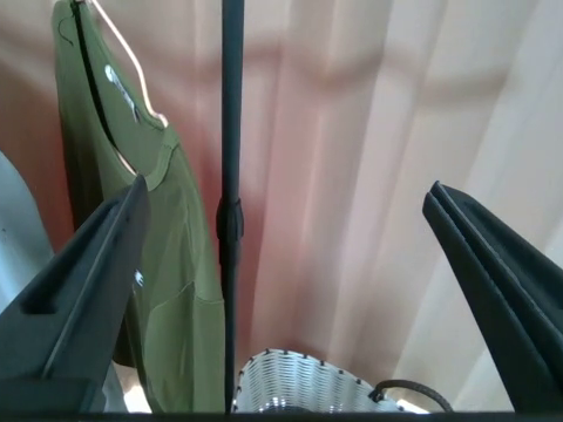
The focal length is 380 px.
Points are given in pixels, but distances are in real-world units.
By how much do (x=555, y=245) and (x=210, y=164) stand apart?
678mm

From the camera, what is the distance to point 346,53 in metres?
0.555

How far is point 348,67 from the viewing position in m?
0.569

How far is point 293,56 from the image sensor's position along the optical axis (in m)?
0.542

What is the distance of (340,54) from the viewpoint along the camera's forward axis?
55.4cm

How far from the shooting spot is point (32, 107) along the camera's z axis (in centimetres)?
52.6

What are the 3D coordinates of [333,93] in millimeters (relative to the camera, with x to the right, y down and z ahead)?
(80, -182, 590)

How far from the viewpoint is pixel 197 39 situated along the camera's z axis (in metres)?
0.513

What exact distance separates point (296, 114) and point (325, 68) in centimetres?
8.0

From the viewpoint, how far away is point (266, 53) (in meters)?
0.534

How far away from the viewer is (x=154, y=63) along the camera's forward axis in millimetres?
527

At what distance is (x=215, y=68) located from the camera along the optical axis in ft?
1.786

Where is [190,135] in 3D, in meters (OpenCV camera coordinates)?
(-0.146, -0.121, 0.602)

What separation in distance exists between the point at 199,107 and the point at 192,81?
0.041 m

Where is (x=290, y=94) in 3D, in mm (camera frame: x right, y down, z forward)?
(13, -177, 579)
